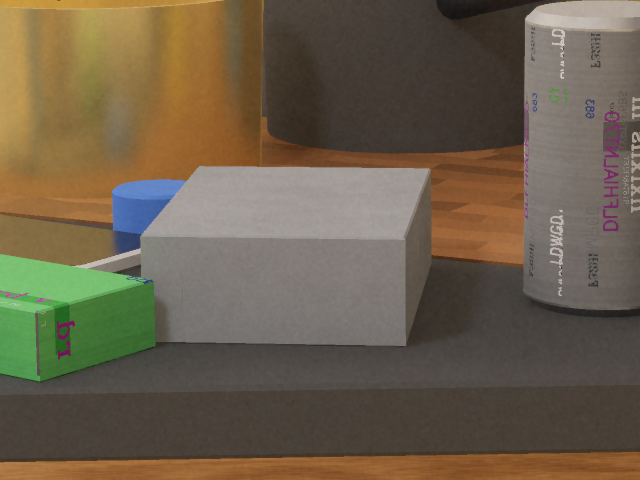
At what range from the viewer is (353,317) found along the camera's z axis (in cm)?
103.9

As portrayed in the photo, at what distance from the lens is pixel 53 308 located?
99.3 centimetres

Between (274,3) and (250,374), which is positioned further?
(274,3)

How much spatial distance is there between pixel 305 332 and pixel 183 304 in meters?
0.049

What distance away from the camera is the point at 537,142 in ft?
3.554

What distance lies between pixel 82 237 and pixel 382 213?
0.188 meters

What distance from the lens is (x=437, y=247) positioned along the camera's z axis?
1.212 meters

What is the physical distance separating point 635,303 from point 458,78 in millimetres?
382

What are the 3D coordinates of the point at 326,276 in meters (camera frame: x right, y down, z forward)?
(0.003, 0.014, 1.036)

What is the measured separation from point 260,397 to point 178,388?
0.030 m

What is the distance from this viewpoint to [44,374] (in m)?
0.993

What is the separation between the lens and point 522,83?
4.805 feet

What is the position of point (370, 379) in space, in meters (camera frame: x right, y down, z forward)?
(0.019, 0.052, 0.993)

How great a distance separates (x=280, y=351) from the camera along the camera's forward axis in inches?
40.77

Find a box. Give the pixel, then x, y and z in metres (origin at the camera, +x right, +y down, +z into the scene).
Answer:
(291,256), at (-0.011, 0.006, 1.036)

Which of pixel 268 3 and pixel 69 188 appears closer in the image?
pixel 69 188

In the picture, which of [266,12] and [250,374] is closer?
[250,374]

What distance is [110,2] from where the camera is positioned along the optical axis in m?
1.478
